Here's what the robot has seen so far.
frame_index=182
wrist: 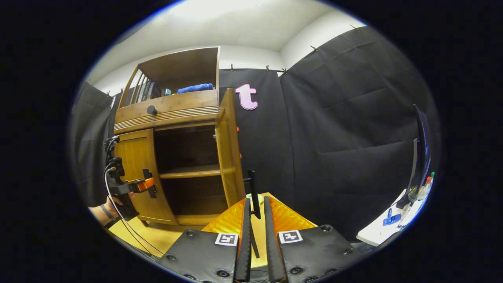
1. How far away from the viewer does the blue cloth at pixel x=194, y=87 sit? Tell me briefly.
About 18.9 inches.
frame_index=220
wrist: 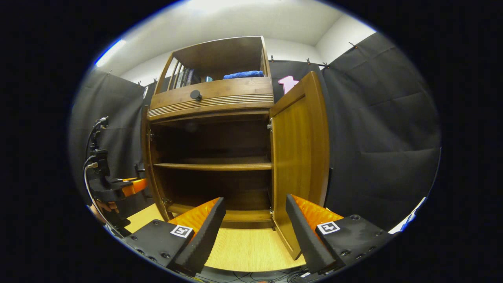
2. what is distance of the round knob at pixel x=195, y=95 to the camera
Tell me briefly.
15.3 inches.
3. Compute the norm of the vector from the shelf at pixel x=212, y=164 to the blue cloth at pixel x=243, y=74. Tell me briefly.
Straight line: 18.4 inches.
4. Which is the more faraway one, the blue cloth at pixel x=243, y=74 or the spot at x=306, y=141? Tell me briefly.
Looks like the blue cloth at pixel x=243, y=74.
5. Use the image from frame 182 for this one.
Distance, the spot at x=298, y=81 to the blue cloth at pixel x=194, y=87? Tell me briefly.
I'd say 39.2 inches.
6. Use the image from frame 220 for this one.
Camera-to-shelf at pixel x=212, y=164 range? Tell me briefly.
Its depth is about 20.7 inches.
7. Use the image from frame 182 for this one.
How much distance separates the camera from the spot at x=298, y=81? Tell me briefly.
Around 40.7 inches.
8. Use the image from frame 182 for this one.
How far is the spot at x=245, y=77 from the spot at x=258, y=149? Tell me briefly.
Around 34.3 inches.
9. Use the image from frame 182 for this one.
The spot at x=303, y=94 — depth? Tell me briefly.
39.2 inches or so.
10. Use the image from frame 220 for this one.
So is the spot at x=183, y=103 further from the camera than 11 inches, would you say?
yes
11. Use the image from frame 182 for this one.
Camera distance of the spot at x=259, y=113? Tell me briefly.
Looks like 45.0 inches.
